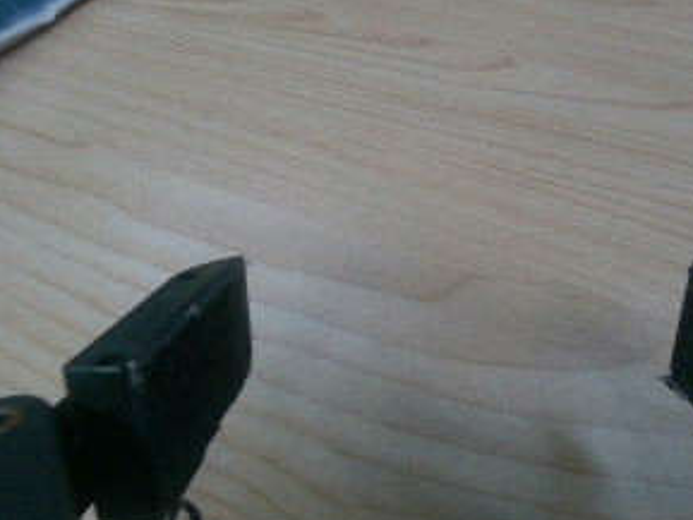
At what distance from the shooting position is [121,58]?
0.681 feet

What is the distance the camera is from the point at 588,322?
132mm

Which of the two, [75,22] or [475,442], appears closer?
[475,442]

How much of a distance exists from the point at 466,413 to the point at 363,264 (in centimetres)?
5.0

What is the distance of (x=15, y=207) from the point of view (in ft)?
0.557

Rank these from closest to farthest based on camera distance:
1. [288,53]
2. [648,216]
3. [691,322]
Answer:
[691,322] < [648,216] < [288,53]

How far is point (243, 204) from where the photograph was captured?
0.163 metres

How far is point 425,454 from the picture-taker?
0.118 m

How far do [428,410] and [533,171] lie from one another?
85mm

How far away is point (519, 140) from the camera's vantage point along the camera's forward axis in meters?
0.170

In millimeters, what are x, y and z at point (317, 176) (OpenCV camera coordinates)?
(-9, -26, 167)

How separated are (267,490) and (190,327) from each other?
58 millimetres

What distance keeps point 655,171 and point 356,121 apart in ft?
0.330

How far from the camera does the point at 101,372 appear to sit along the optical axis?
6.5cm

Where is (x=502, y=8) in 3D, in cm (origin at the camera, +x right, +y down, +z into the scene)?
(6.5, -10.5, 21.1)

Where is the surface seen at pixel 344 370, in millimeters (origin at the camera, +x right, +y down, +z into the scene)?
(0, 28, 131)

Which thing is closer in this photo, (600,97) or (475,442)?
(475,442)

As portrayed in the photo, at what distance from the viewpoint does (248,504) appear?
0.117 metres

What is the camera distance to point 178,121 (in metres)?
0.186

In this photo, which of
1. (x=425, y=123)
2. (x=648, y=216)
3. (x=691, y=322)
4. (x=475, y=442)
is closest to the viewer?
(x=691, y=322)

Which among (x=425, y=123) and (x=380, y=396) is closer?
(x=380, y=396)

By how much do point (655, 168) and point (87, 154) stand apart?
0.607 feet
